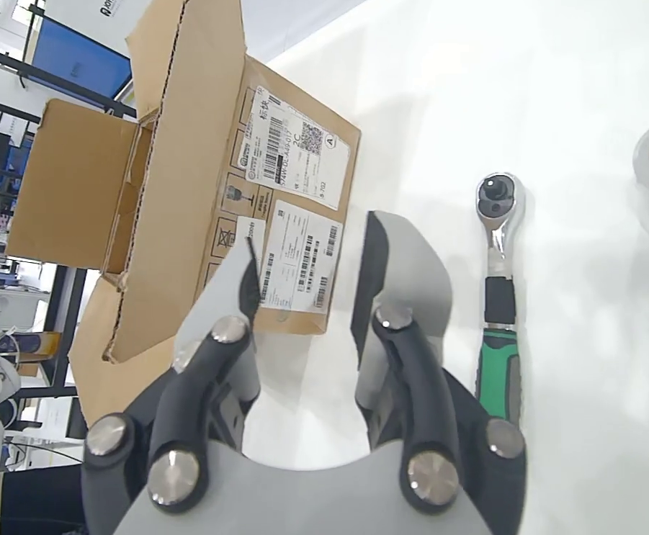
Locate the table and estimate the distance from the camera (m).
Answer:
(590, 24), 0.233 m

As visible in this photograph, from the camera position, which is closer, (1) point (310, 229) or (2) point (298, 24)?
(1) point (310, 229)

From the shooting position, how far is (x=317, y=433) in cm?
38.2

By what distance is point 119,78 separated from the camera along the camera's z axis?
11.051ft

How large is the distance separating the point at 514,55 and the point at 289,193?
235 mm

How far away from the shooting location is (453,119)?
0.31 meters

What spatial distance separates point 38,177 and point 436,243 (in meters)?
0.52

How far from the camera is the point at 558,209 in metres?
0.24

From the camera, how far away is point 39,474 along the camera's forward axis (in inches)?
28.94

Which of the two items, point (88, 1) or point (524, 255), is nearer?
point (524, 255)

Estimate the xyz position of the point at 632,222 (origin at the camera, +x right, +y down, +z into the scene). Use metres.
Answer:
(0.196, -0.026, 0.213)

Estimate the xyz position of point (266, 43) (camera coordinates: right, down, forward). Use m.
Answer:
(-0.358, -1.315, 1.924)

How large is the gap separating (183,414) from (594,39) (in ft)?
1.13

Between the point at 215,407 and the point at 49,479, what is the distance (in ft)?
3.15

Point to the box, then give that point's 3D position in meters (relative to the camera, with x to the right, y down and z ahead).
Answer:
[187, 82], at (-0.092, -0.119, 0.215)

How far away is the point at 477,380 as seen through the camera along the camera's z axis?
0.835 feet

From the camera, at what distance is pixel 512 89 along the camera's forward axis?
273 millimetres

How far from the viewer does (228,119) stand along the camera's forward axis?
0.876 ft

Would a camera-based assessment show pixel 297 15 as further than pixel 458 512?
Yes

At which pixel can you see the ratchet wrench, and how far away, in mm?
[499,291], 256 mm
